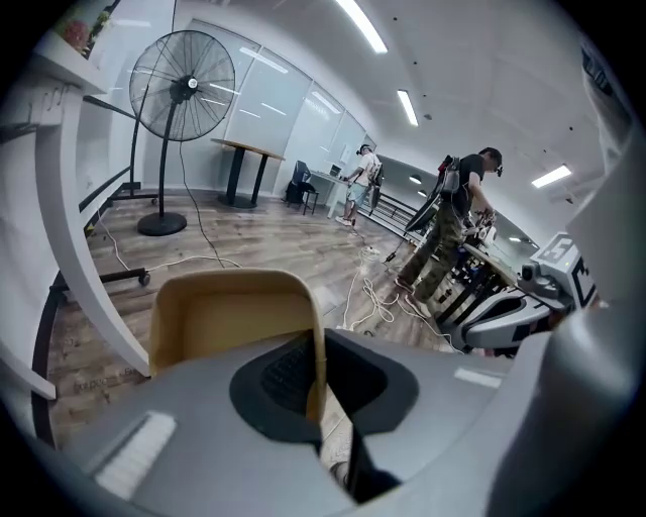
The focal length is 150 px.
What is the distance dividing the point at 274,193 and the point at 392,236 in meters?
3.25

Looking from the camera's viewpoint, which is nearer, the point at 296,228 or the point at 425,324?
the point at 425,324

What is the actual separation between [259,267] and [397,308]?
1.14 m

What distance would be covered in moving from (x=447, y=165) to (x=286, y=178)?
270.6cm

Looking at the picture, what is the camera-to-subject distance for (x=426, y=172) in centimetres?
357.0

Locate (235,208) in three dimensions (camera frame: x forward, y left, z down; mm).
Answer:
(1705, 1019, -573)

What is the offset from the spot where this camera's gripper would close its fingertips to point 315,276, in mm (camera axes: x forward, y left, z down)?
(1037, 29, 110)

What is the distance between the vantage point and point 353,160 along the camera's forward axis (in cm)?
389.3

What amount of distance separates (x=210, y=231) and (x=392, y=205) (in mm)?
5047

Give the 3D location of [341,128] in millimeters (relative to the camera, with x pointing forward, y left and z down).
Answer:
(2948, -552, -2964)

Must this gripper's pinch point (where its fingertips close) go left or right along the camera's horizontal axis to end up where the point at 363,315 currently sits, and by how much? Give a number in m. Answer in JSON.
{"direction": "right", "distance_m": 0.300}

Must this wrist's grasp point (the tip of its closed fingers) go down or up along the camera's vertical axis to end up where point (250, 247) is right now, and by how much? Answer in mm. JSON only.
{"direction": "up", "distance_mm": 108}

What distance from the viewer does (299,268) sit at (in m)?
1.16

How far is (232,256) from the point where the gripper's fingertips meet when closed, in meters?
1.05

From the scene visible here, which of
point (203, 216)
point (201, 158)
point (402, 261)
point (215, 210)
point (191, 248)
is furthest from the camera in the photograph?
point (402, 261)

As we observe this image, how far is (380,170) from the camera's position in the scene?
8.165 ft

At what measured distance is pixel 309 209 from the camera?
3.00 m

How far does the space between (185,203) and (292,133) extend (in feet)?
7.16

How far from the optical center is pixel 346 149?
3.47m

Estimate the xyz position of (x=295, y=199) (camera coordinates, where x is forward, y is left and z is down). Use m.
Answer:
(2.955, 0.464, -1.122)

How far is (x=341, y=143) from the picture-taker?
325.0 cm

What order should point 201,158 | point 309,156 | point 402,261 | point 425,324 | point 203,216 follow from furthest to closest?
point 309,156, point 402,261, point 201,158, point 203,216, point 425,324

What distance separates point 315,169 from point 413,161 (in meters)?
3.10

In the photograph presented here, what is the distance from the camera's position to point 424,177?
14.083 feet

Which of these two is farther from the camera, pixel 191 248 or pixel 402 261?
pixel 402 261

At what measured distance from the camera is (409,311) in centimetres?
118.0
